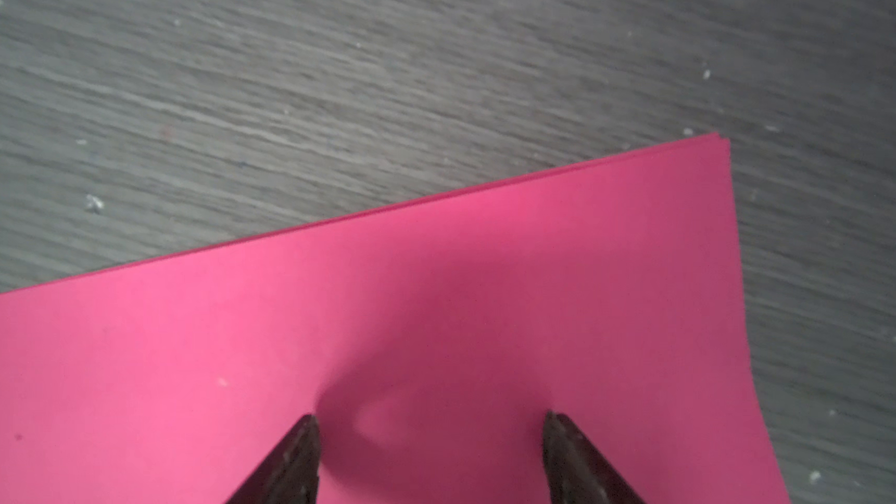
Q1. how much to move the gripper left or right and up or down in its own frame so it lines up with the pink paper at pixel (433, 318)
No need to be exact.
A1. left: 3 mm, up: 29 mm

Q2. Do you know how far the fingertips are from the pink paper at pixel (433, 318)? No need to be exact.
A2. 30 mm

